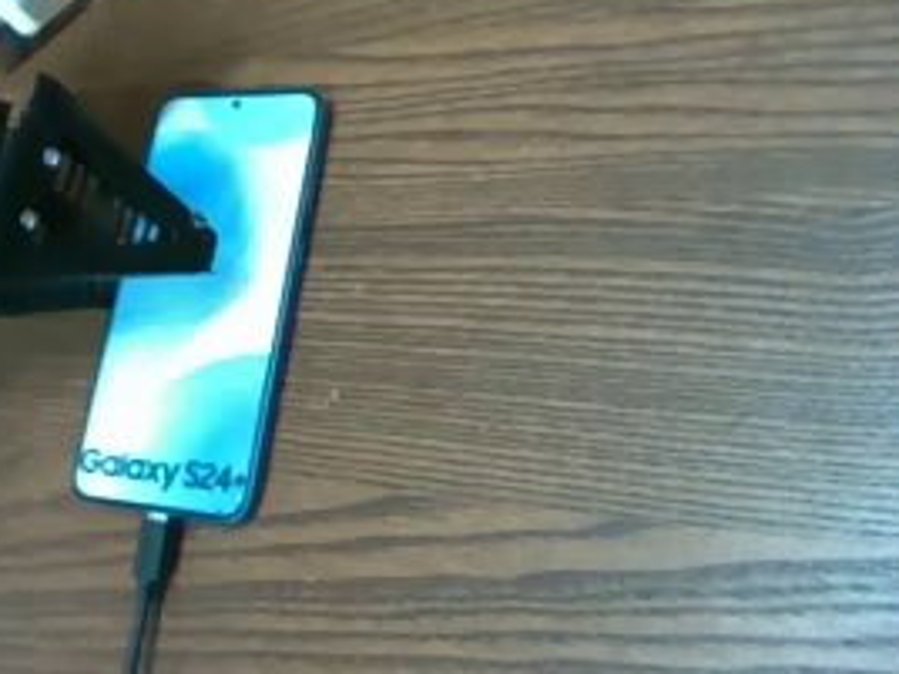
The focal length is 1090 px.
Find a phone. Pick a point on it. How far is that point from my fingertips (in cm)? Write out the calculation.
Where the fingertips would meet: at (450, 626), depth ≈ 9.5 cm
Phone: at (199, 333), depth ≈ 39.7 cm
Ahead = object depth − fingertip depth = 39.7 − 9.5 = 30.2 cm
Right of the fingertips ≈ -9.2 cm
Down from the fingertips ≈ 0.4 cm
Distance = √(ahead² + right² + down²) = √(30.2² + (-9.2)² + 0.4²) = 31.6 cm
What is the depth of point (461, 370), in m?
0.348
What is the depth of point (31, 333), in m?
0.453
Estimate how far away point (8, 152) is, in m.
0.335
